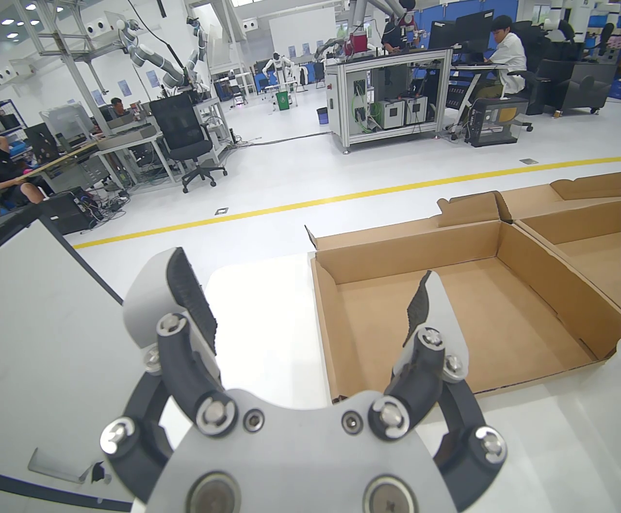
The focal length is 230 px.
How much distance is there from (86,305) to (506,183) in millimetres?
2751

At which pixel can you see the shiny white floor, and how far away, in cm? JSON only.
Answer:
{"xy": [388, 161], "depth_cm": 261.7}

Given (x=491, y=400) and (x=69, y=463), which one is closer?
(x=491, y=400)

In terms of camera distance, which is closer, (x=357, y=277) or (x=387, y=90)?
(x=357, y=277)

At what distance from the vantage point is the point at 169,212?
2652 mm

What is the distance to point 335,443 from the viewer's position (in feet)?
0.18

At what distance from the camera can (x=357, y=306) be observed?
0.36 metres

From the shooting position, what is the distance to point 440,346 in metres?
0.08

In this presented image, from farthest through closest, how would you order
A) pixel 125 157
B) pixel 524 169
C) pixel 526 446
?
pixel 125 157, pixel 524 169, pixel 526 446

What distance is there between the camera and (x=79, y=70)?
3.26 metres

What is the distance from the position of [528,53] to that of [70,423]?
15.427 feet

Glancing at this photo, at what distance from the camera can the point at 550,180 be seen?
6.088ft

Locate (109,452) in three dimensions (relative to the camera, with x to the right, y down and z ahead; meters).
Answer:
(-0.052, 0.052, 0.056)

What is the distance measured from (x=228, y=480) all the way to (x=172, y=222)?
281.7 centimetres

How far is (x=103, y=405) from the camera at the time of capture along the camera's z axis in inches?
17.54

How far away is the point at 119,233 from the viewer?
2.52 metres

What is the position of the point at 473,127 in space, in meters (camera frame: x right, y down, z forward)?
(1.940, -1.507, 2.508)

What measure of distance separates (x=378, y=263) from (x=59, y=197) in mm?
3784
